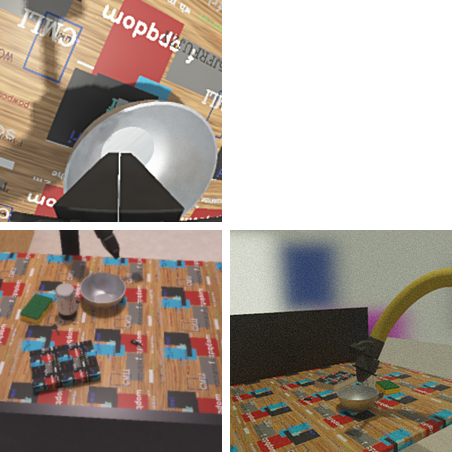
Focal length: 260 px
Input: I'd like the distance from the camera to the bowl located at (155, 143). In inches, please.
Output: 12 inches
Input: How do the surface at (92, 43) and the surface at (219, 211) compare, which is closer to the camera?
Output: The surface at (92, 43)
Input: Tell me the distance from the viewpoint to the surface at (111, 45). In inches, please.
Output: 10 inches
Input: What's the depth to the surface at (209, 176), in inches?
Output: 11 inches
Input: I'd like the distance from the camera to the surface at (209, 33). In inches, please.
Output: 11 inches
